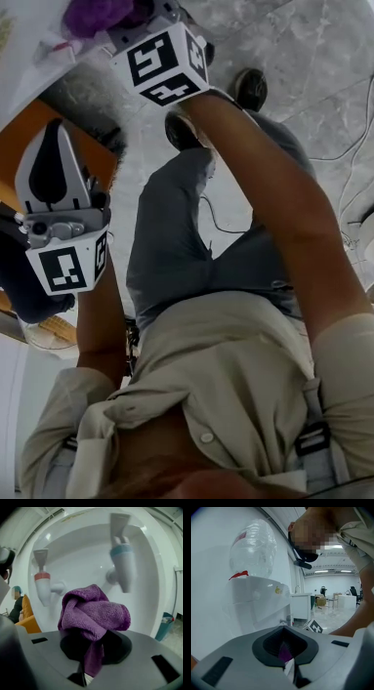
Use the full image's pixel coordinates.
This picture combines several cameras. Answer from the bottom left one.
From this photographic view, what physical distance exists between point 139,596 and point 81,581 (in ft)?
1.599

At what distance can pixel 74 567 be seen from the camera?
421 mm

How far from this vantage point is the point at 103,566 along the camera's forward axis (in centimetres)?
37.0

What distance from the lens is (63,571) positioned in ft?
1.460

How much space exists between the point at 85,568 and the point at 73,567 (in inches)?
4.36

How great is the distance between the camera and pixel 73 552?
1.373 feet

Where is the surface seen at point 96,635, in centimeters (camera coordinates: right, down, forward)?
(0.5, 5.0, 6.4)

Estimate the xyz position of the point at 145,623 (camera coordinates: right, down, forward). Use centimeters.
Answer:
(48.3, 23.4, 32.2)

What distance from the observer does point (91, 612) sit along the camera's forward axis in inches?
3.11

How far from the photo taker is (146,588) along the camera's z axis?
32.1 centimetres

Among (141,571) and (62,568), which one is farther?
(62,568)

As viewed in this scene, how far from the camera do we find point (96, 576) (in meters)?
0.385

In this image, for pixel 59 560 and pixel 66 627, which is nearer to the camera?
pixel 66 627

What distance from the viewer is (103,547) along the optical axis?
36.9cm

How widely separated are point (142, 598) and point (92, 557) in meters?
0.543

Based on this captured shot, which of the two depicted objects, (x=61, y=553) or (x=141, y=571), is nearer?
(x=141, y=571)

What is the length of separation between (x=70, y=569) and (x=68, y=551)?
0.222m
